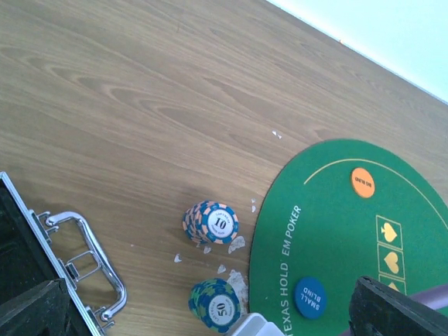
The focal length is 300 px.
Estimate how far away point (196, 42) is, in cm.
42.4
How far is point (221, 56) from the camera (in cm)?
43.6
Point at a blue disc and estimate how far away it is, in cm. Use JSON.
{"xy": [310, 297], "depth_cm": 36.8}
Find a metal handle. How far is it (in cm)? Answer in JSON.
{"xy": [53, 221], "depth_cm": 26.6}
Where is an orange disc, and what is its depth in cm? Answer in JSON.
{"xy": [362, 181], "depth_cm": 47.5}
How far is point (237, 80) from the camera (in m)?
0.434
